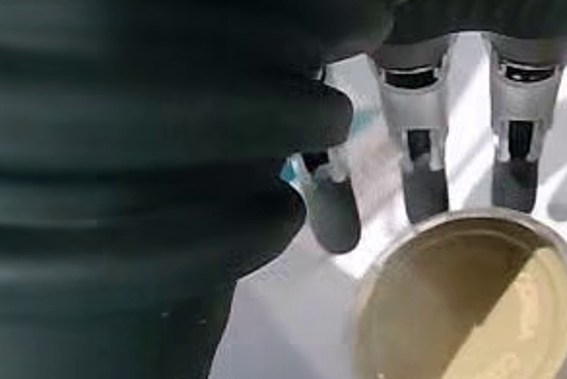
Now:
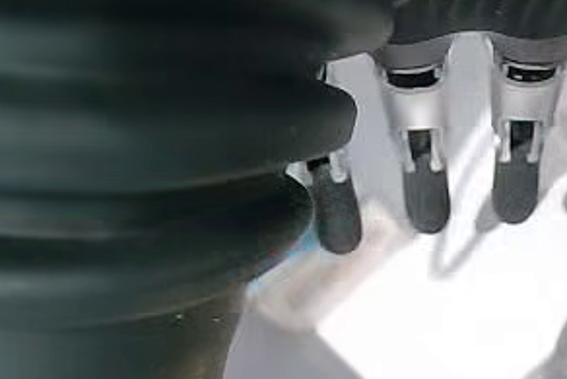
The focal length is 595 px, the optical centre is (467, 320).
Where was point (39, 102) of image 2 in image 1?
on the gripper
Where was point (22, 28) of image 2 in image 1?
on the gripper
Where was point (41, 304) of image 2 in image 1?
on the gripper
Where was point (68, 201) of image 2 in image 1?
on the gripper
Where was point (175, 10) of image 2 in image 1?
on the gripper
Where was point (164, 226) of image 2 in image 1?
on the gripper
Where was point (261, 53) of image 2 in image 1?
on the gripper
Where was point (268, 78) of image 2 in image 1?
on the gripper
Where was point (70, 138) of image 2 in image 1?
on the gripper
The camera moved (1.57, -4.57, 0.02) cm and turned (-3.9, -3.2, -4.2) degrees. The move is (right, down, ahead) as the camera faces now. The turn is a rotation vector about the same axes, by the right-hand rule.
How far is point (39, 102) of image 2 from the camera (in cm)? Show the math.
Match in image 1: it moves with the camera, so can't triangulate
Depth by eye: about 4.2 cm
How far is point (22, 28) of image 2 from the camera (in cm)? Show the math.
Match in image 1: it moves with the camera, so can't triangulate
Depth by eye: about 4.0 cm
